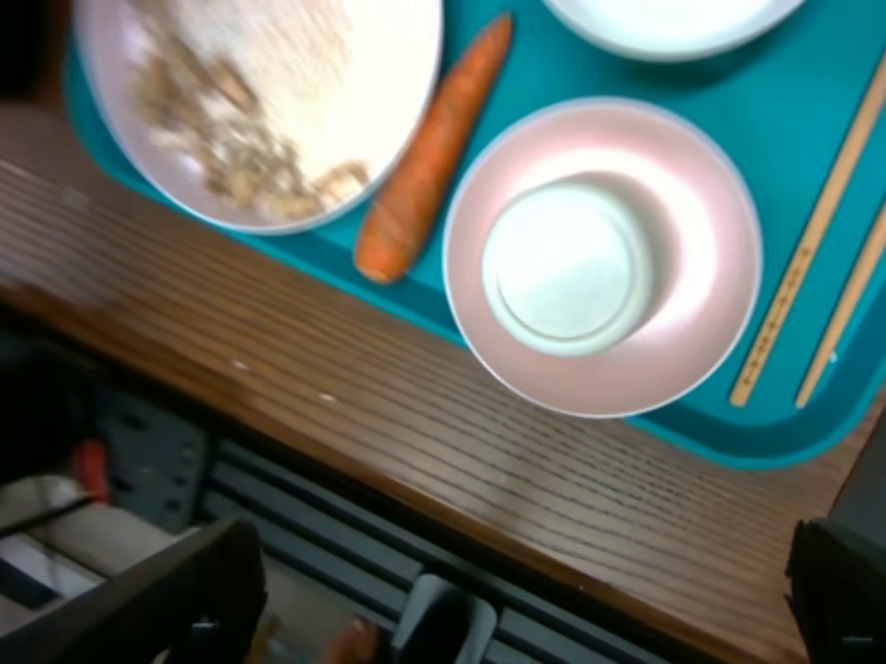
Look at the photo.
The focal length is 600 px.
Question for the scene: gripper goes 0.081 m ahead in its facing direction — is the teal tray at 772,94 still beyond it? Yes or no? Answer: Yes.
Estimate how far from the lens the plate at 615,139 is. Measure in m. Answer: Somewhere near 0.221 m.
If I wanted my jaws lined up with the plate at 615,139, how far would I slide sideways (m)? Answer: From here, 0.032 m to the right.
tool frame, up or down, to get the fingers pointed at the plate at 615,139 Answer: To aim directly at the plate at 615,139, the end effector must shift, in its own frame, up.
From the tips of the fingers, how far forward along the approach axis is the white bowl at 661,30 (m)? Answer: 0.168 m in the pointing direction.
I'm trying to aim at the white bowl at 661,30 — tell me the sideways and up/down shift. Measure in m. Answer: Just 0.047 m to the right and 0.080 m up.
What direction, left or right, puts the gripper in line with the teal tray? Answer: right
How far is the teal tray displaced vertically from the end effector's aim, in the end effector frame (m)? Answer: Offset is 0.057 m up.
